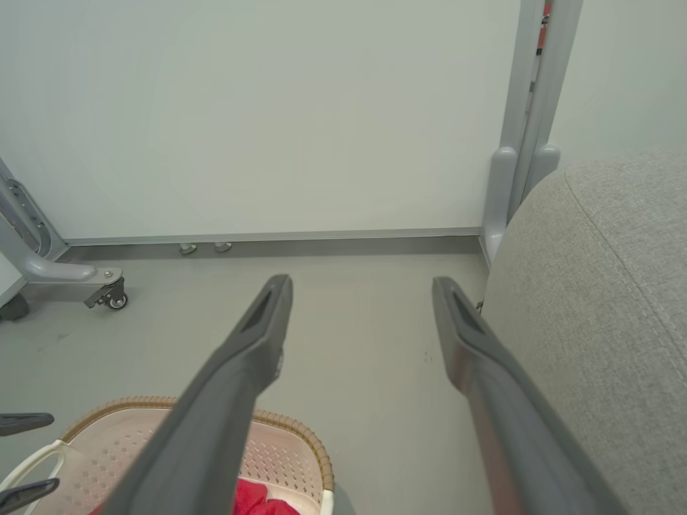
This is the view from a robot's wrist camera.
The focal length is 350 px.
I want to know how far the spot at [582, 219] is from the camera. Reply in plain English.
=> The depth is 26.0 cm.
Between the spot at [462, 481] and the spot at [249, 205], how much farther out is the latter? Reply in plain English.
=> By about 28.4 cm.
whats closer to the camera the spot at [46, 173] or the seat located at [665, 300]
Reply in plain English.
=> The seat located at [665, 300] is nearer the lens.
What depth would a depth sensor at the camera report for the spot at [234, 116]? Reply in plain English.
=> Approximately 58.0 cm.
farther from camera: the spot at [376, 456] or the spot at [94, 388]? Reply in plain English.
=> The spot at [94, 388] sits farther back.
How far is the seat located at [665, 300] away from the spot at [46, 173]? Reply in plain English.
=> That's roughly 93.8 cm.
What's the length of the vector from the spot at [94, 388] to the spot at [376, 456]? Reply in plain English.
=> Roughly 47.5 cm in a straight line.
